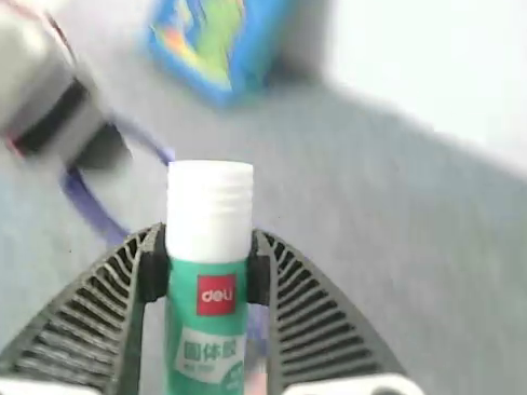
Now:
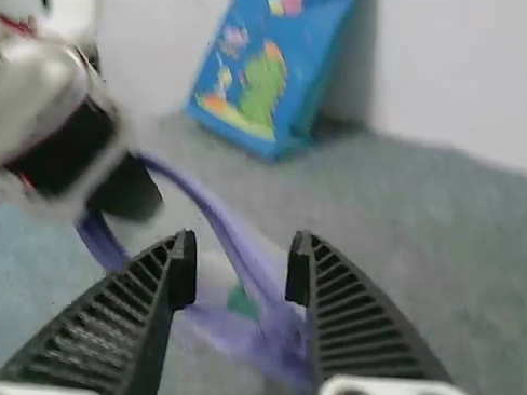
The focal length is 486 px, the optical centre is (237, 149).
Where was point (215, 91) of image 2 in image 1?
[173, 25]
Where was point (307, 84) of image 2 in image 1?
[262, 29]
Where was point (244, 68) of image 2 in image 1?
[203, 4]
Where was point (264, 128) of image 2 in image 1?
[219, 72]
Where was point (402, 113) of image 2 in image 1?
[349, 63]
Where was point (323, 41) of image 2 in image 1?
out of view
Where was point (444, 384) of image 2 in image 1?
on the gripper
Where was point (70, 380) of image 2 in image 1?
on the gripper
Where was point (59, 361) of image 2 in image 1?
on the gripper
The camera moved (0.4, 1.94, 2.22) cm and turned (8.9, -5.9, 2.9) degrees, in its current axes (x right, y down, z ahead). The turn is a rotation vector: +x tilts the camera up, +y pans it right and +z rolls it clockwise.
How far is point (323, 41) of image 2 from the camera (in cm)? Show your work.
Same point in image 1: out of view, so can't triangulate
Depth by eye ≈ 53.4 cm
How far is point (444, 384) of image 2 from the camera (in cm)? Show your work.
Same point in image 1: it moves with the camera, so can't triangulate
Depth by eye ≈ 7.4 cm
